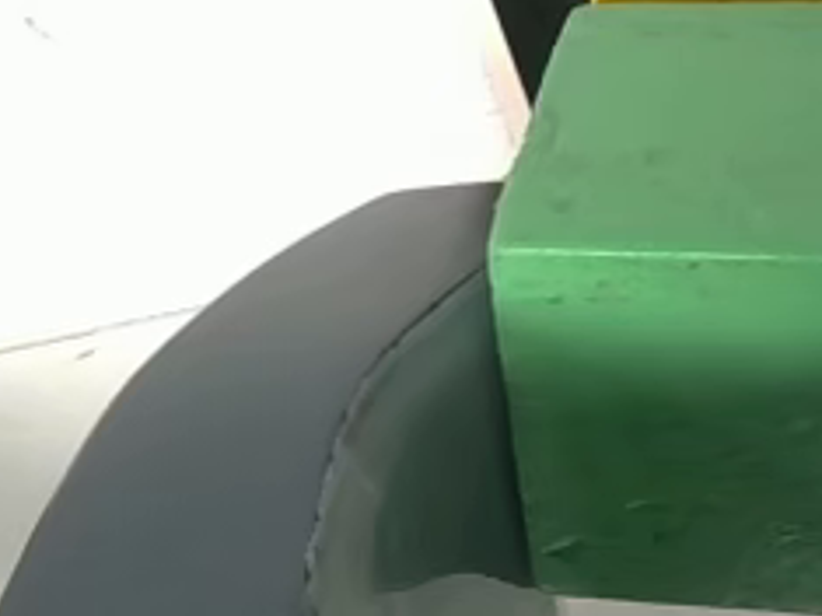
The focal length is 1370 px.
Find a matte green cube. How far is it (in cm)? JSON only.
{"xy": [771, 253], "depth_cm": 9.5}
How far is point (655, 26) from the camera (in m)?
0.122
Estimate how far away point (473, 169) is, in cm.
23.8
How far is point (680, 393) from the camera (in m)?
0.101
